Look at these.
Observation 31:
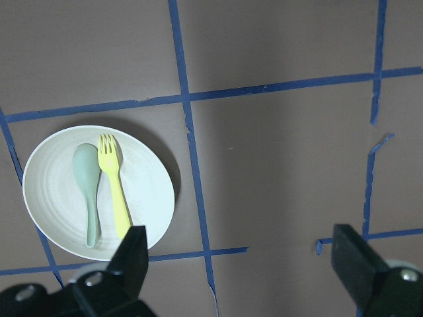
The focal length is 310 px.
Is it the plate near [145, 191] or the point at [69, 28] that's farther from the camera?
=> the plate near [145, 191]
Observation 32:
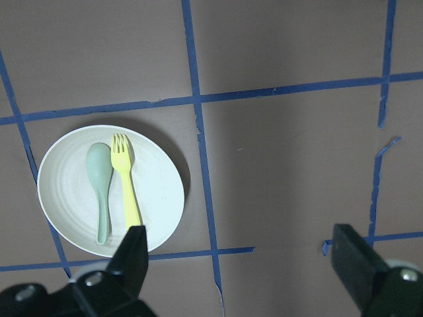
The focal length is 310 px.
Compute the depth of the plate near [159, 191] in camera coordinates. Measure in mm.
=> 439 mm
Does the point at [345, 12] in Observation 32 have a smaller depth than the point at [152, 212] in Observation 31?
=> yes
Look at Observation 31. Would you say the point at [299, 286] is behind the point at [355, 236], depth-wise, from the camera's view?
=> yes
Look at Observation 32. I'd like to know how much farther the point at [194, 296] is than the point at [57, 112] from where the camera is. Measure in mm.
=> 99 mm
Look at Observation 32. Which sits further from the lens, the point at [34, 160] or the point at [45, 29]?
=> the point at [34, 160]
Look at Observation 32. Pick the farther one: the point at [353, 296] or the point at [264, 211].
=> the point at [264, 211]
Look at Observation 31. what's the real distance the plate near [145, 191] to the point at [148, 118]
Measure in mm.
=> 104 mm
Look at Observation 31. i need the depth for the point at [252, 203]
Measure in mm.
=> 438 mm
